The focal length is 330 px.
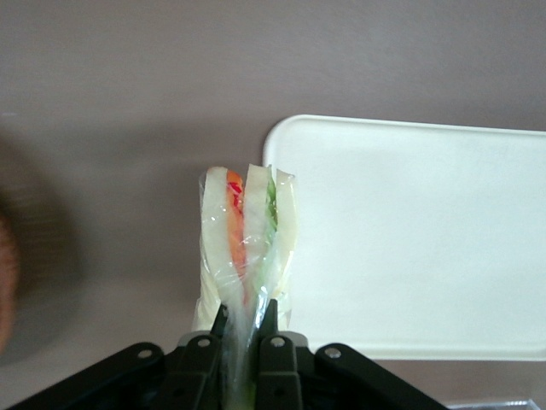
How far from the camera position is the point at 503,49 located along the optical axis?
0.948ft

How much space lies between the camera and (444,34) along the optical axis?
28.3 cm

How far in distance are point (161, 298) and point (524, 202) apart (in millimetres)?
393

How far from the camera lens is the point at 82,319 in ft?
1.174

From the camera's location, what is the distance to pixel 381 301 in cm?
36.7

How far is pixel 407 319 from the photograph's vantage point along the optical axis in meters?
0.378

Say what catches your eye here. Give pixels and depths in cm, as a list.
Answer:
- sandwich [248, 243]: 15.0 cm

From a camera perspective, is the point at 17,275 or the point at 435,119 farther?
the point at 17,275

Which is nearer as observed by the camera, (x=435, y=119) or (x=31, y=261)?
(x=435, y=119)

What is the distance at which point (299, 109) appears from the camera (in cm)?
29.7

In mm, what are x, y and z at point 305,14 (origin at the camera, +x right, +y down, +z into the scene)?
(25, -162, 272)

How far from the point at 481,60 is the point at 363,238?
0.193 metres

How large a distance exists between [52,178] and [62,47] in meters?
0.114

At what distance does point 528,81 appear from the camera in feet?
0.980

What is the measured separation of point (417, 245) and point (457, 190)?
0.068 metres

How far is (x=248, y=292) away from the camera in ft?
0.459

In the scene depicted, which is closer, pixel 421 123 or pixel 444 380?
pixel 421 123

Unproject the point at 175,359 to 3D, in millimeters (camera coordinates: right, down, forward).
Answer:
(-34, 51, 113)
